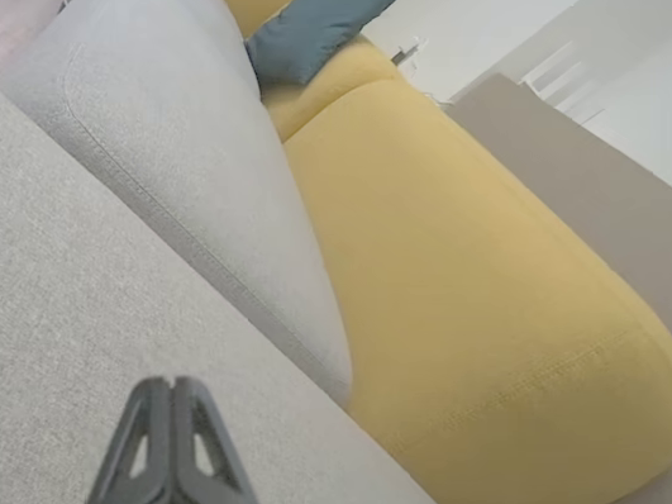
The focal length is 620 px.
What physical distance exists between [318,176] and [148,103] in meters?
0.764

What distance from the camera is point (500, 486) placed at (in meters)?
0.865

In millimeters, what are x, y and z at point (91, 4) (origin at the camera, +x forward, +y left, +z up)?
(982, 385, 400)

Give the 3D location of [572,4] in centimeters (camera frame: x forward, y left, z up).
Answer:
(199.9, -62.0, 66.5)

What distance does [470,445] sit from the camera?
82.3 cm

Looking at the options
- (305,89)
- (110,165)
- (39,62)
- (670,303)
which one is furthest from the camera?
(305,89)

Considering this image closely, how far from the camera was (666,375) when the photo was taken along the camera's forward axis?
0.840 m

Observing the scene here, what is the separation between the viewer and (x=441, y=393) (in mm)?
835

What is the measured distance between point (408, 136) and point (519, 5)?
104.7 centimetres

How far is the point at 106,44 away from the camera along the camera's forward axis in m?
0.777

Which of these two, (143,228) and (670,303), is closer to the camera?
(143,228)

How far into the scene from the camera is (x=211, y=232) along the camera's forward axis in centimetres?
69.2

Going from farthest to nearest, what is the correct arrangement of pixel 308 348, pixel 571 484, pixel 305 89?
pixel 305 89, pixel 571 484, pixel 308 348

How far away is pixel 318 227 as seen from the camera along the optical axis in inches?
51.00

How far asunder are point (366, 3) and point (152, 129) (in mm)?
1402

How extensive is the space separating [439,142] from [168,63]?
0.587 m

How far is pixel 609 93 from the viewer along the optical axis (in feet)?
6.896

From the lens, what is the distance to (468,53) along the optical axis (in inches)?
85.58

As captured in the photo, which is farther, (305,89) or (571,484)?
(305,89)

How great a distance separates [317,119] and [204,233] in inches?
42.67

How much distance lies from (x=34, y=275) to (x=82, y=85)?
42.7cm

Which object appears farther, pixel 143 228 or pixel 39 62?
pixel 39 62

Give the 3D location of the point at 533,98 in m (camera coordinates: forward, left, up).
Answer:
(1.825, -0.482, 0.383)
